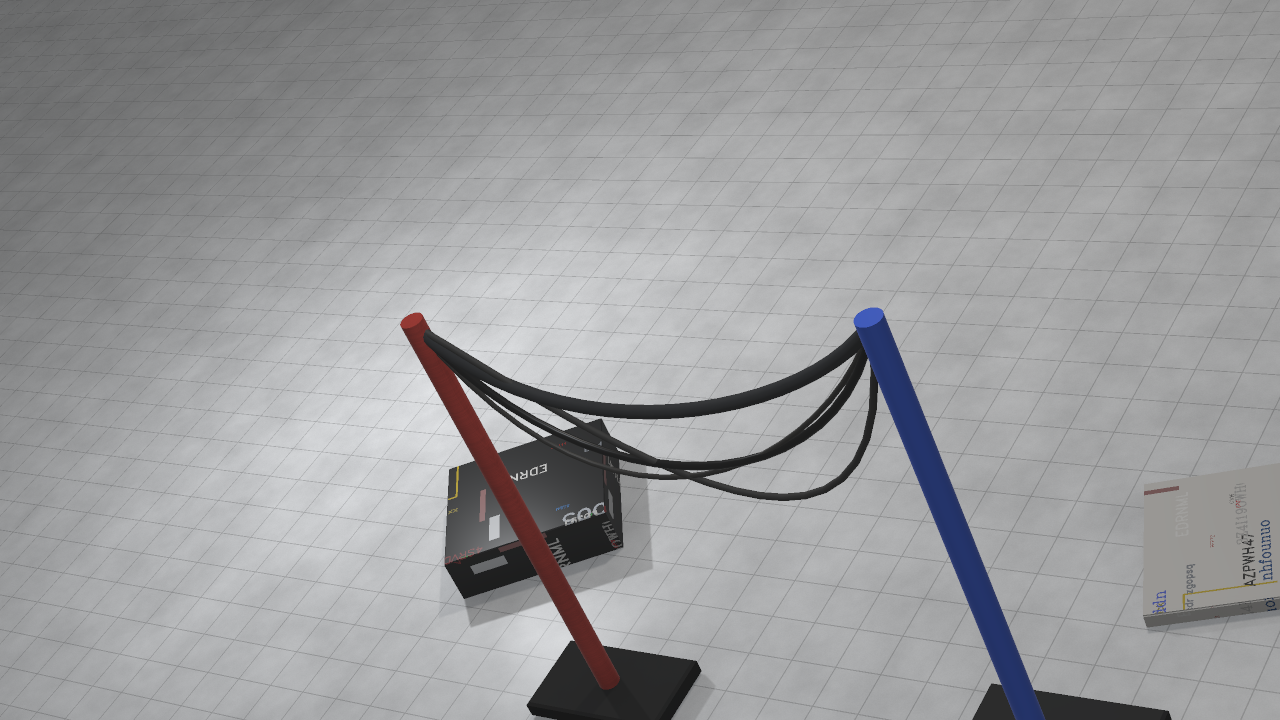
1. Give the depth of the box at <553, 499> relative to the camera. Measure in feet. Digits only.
6.0
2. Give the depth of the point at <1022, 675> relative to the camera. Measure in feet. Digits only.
4.7
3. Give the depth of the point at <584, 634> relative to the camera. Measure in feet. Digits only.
5.4
